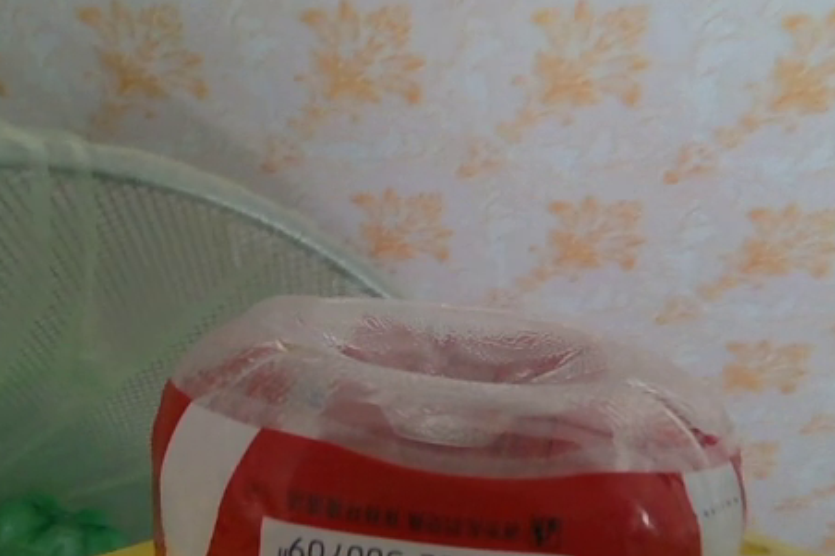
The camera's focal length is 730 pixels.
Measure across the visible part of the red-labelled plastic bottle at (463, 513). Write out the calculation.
Physical span: about 5.2 cm
Edge pixels: (157, 513), (745, 513)
Span in pixels = 745 - 157 = 588 px
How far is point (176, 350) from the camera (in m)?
0.243
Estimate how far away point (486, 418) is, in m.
0.062
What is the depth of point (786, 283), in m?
0.370
